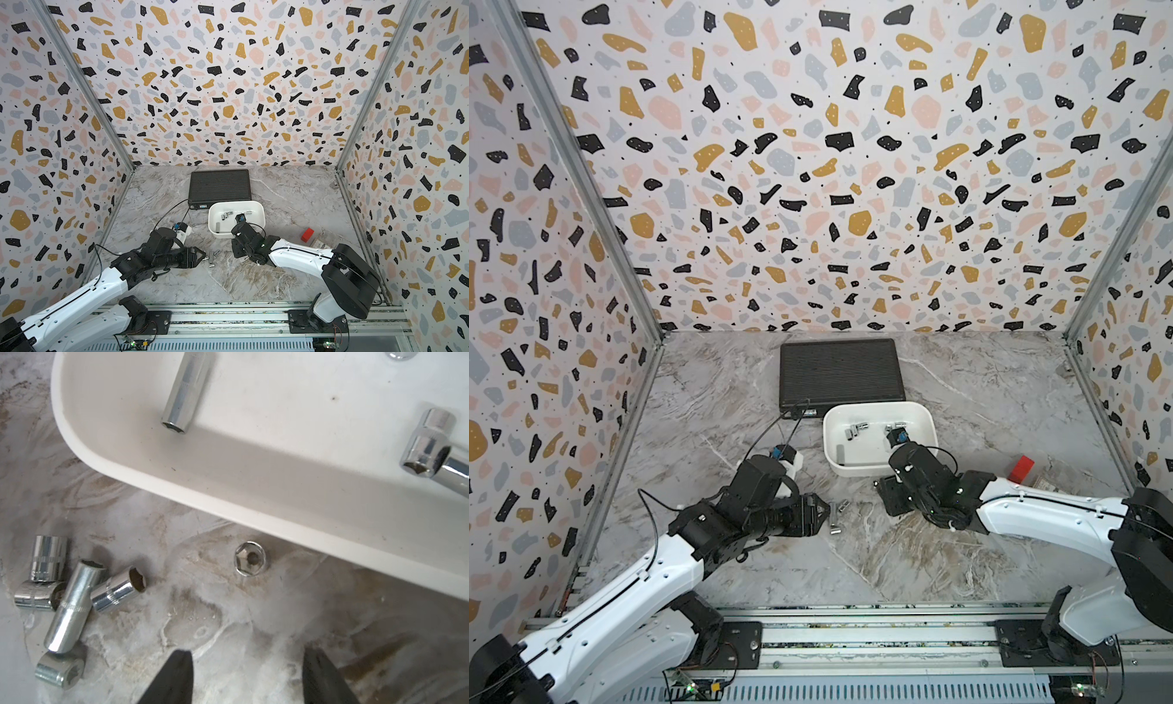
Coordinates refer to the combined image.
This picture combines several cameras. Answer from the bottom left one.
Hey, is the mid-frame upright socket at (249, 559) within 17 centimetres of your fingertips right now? yes
